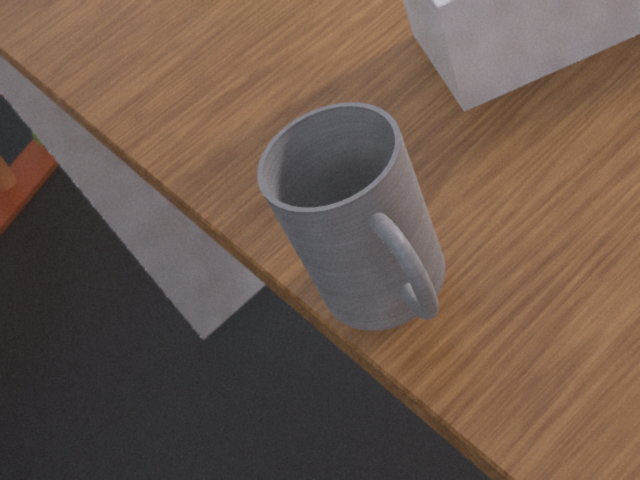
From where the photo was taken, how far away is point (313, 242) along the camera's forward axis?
399 mm

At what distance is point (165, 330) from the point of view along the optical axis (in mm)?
1772

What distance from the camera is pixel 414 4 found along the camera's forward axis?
55.7 cm

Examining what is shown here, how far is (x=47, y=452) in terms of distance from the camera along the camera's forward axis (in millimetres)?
1662

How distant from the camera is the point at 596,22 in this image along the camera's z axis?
0.521 metres

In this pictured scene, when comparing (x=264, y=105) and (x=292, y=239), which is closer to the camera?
(x=292, y=239)

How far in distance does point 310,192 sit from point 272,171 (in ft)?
0.135

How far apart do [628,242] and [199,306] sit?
130.9 centimetres

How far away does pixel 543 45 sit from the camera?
52.3 cm

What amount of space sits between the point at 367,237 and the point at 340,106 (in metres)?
0.078

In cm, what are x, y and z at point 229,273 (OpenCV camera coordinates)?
(-19.5, 7.2, 167.4)

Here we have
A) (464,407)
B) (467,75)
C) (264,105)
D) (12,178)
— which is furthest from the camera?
(12,178)

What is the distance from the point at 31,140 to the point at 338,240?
2307 mm

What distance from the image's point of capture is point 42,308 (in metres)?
1.958

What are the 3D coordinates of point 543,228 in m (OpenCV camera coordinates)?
(0.132, -0.007, 0.461)

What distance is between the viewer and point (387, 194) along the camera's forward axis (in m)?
0.384

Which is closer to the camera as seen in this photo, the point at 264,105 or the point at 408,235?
the point at 408,235
